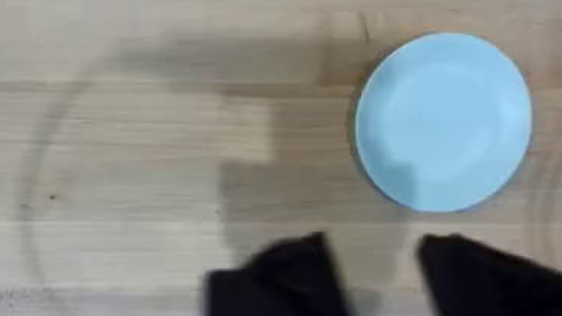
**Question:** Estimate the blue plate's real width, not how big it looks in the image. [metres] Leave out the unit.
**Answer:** 0.116

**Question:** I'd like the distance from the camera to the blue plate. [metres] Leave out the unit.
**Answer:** 0.364

